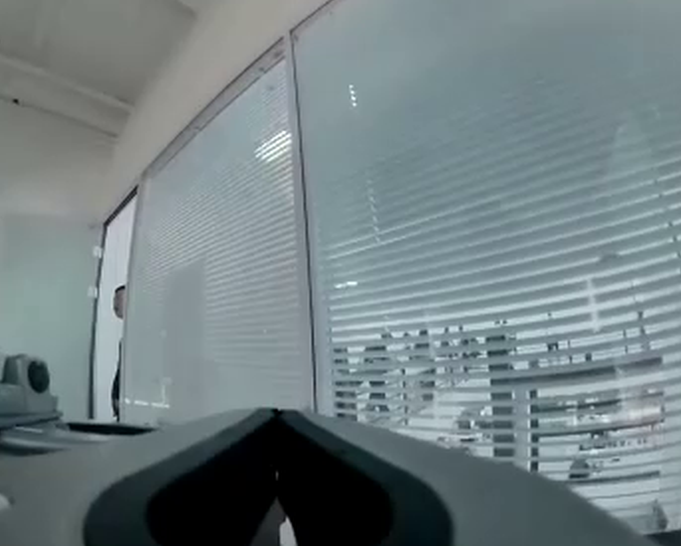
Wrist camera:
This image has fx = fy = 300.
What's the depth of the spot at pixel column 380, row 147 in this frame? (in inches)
24.5
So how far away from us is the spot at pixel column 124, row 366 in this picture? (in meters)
1.218
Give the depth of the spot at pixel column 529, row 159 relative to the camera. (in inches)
17.9
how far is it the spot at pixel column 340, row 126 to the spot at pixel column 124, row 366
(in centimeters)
145.5
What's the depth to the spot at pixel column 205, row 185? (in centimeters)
102.6
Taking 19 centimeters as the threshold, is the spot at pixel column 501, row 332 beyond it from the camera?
Yes.
